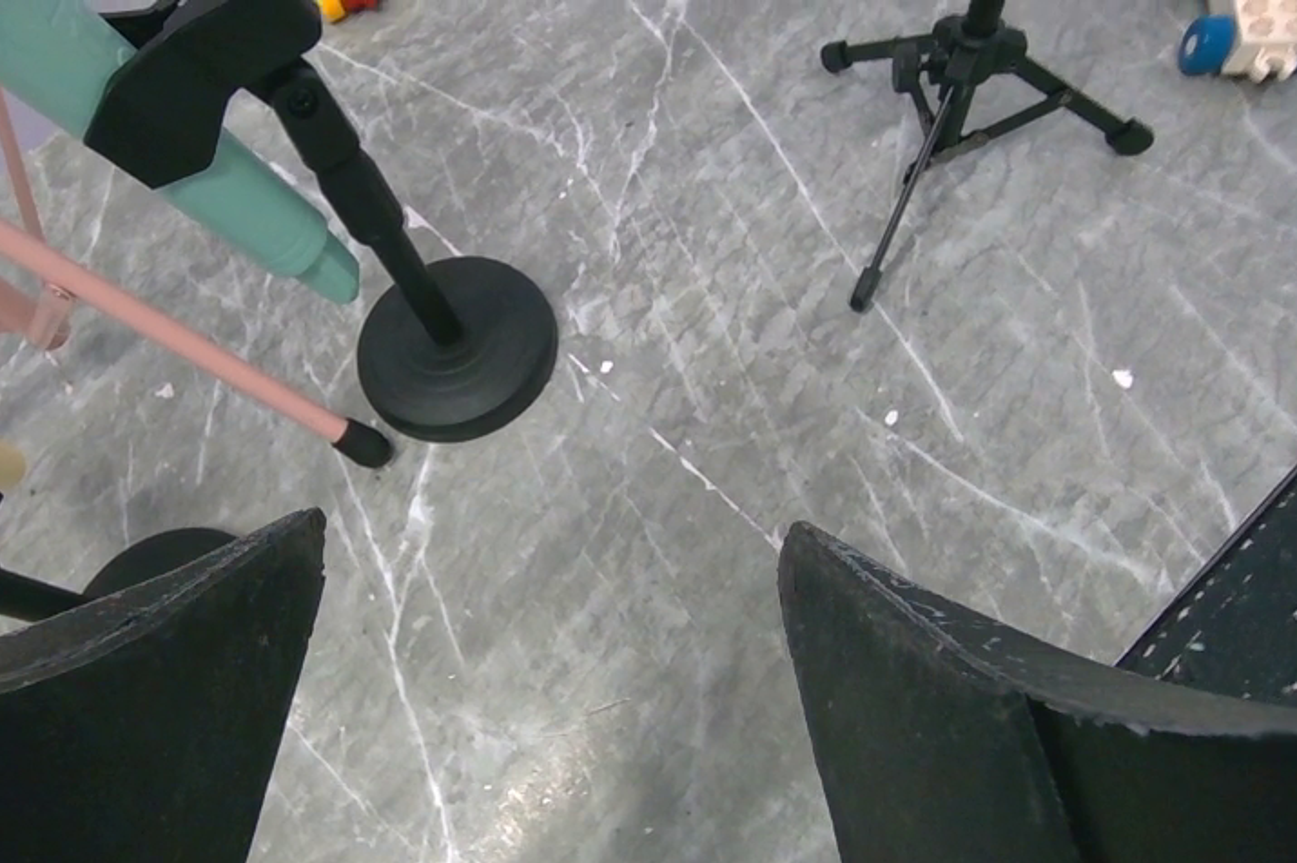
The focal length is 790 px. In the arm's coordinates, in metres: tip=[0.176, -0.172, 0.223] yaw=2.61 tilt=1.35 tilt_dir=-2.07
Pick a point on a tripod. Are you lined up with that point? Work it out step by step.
Tripod: pixel (971, 49)
Spot straight below the gripper: (643, 697)
Offset right in the picture: about 0.161 m
Offset up in the picture: about 0.261 m
Picture right, in the arm's axes = (cos(yaw), sin(yaw)) = (cos(2.61), sin(2.61)) = (-0.862, 0.507)
Picture up, in the arm's axes = (-sin(yaw), cos(yaw)) = (-0.507, -0.862)
Move = offset right * picture right + offset up * picture up = 0.161 * (-0.862, 0.507) + 0.261 * (-0.507, -0.862) = (-0.271, -0.143) m
New position = tip + move = (0.176, -0.172) + (-0.271, -0.143) = (-0.095, -0.315) m
Distance to move = sqrt((-0.271)^2 + (-0.143)^2) = 0.306 m
Lined up (within 0.02 m)? 0.306 >= 0.02, so no
